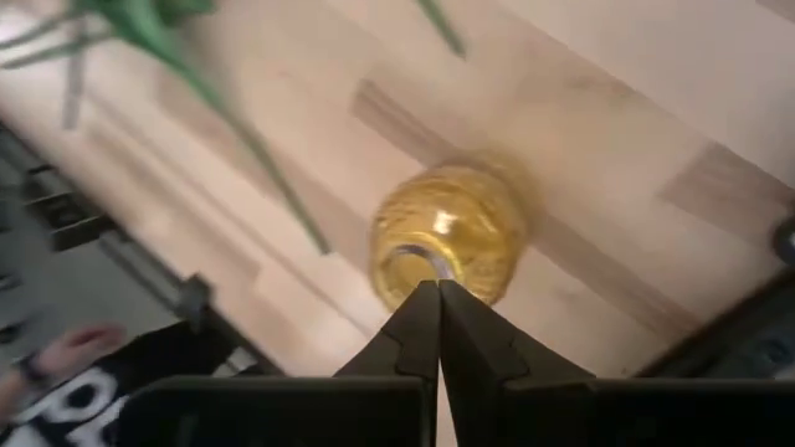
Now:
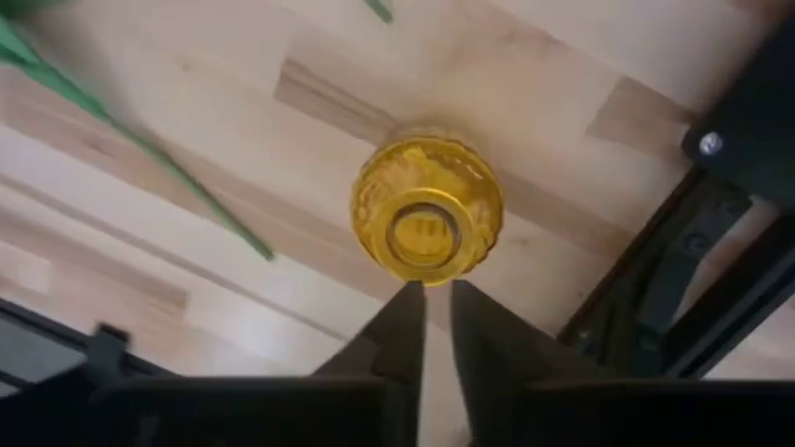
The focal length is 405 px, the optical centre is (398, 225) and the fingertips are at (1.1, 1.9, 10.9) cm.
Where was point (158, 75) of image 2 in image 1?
[264, 80]
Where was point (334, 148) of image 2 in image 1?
[393, 166]
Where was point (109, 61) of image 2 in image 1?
[232, 64]
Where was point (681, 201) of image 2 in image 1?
[766, 299]
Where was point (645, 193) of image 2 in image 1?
[722, 277]
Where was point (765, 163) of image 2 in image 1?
out of view
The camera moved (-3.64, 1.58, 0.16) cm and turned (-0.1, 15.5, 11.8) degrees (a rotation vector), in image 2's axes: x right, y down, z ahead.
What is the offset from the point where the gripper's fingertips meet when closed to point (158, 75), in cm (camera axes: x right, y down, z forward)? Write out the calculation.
In image 1: (264, 80)
Lens distortion: small
Without the rotation = (264, 80) rotated by (0.1, -15.5, -11.8) degrees = (94, 104)
Parallax in x = 94 - 158 = -64 px
Pixels from centre = 94 - 398 = -304 px
Depth = (focal length · move right - pixels from centre · move ahead) / parallax = (405 · (-3.64) - (-304) · 0.16) / (-64) = (-1474.2 - (-48.64)) / (-64) = -1425.56 / (-64) = 22.3 cm
Right of the camera ≈ -13.4 cm
Down from the camera ≈ -8.4 cm
Offset = (right, down, depth) - fingertips = (-13.4, -8.4, 22.3) - (1.1, 1.9, 10.9) = (-14.5, -10.3, 11.4) cm
Between the fingers? no
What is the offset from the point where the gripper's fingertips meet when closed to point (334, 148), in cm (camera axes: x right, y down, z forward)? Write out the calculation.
In image 1: (393, 166)
Lens distortion: small
Without the rotation = (393, 166) rotated by (0.1, -15.5, -11.8) degrees = (268, 177)
Parallax in x = 268 - 334 = -66 px
Pixels from centre = 268 - 398 = -130 px
Depth = (focal length · move right - pixels from centre · move ahead) / parallax = (405 · (-3.64) - (-130) · 0.16) / (-66) = (-1474.2 - (-20.8)) / (-66) = -1453.4 / (-66) = 22.0 cm
Right of the camera = (x - centre x) · depth / focal length = (334 - 398) · 22.0 / 405 = -3.5 cm
Down from the camera = (y - centre y) · depth / focal length = (148 - 225) · 22.0 / 405 = -4.2 cm
Offset = (right, down, depth) - fingertips = (-3.5, -4.2, 22.0) - (1.1, 1.9, 10.9) = (-4.6, -6.1, 11.1) cm
Between the fingers? no
